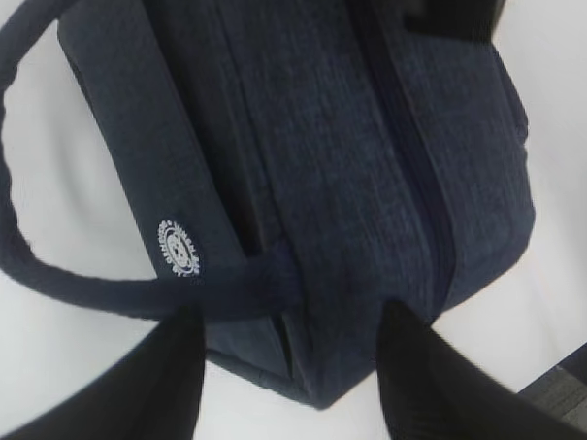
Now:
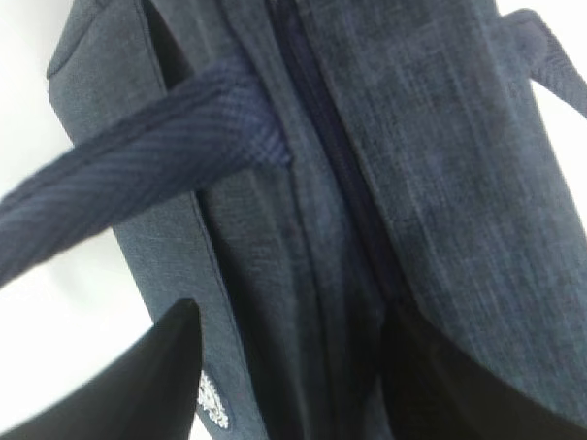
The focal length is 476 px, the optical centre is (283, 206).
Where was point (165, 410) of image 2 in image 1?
on the gripper
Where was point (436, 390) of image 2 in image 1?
on the gripper
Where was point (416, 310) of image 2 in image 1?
on the gripper
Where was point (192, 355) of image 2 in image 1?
on the gripper
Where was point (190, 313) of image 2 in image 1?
on the gripper
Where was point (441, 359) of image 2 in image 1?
on the gripper
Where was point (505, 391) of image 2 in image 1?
on the gripper
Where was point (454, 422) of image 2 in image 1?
on the gripper
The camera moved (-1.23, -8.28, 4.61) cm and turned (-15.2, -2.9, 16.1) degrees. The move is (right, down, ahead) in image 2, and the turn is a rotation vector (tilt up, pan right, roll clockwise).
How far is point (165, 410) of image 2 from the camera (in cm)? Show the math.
In image 1: it moves with the camera, so can't triangulate
Depth ≈ 9.0 cm
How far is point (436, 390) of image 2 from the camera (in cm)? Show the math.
In image 1: it moves with the camera, so can't triangulate
Depth ≈ 8.3 cm
